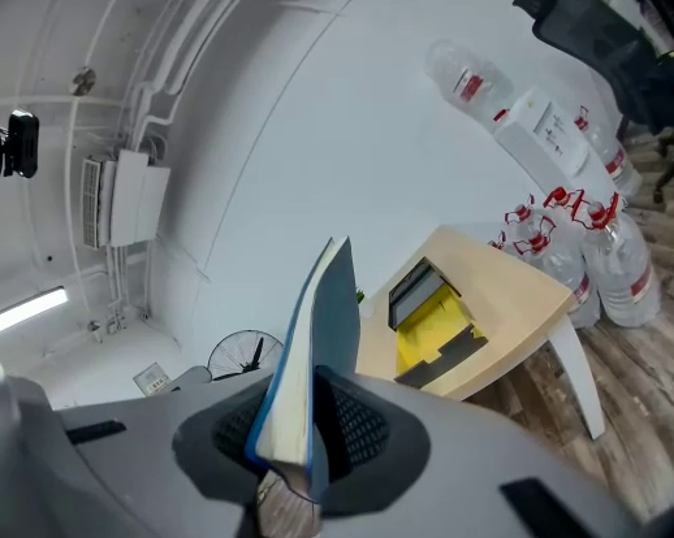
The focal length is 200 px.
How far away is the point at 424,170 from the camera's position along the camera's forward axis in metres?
1.035

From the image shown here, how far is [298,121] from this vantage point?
3.675ft

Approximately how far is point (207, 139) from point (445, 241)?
6.447 ft

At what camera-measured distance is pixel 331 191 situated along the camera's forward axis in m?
1.212

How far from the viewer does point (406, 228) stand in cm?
115.7

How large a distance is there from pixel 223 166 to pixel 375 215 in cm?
129.2

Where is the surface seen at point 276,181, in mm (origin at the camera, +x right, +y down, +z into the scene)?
(-418, -629, 1286)

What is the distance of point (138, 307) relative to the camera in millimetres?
2099

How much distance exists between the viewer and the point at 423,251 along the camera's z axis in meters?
1.039

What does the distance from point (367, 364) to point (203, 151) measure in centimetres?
203.1

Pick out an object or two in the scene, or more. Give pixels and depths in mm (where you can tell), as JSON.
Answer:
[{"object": "book", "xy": [316, 337]}, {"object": "box", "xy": [427, 311], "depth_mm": 551}]

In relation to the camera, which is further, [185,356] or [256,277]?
[185,356]

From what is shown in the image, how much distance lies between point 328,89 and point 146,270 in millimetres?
2902

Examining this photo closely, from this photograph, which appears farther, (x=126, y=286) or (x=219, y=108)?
(x=126, y=286)

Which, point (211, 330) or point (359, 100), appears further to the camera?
point (211, 330)

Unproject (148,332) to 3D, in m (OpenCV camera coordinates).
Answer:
(-2.919, 1.010, 2.191)

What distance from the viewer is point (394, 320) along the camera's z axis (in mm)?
581

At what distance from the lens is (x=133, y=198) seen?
1.123m
